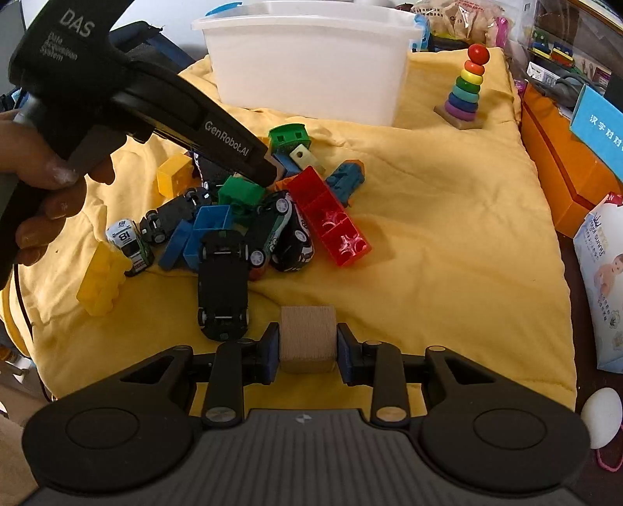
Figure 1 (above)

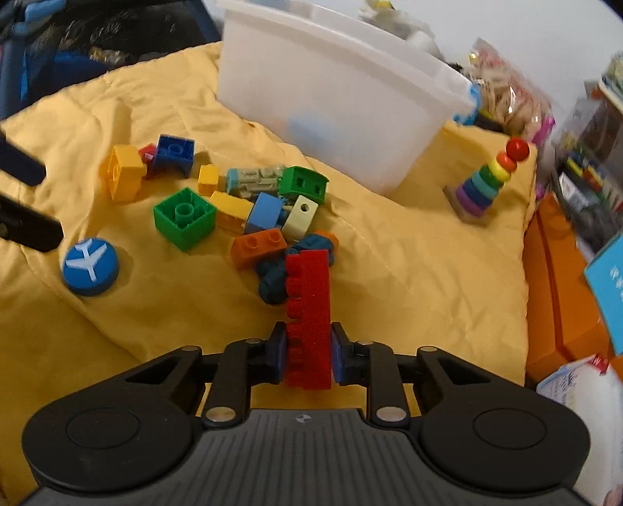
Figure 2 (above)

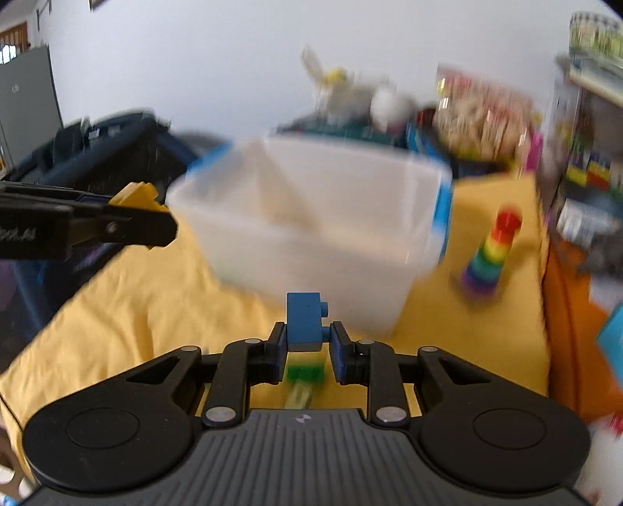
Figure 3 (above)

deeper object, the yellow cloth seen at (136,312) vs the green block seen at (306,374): yellow cloth
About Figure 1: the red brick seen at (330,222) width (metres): 0.026
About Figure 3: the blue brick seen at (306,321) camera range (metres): 0.132
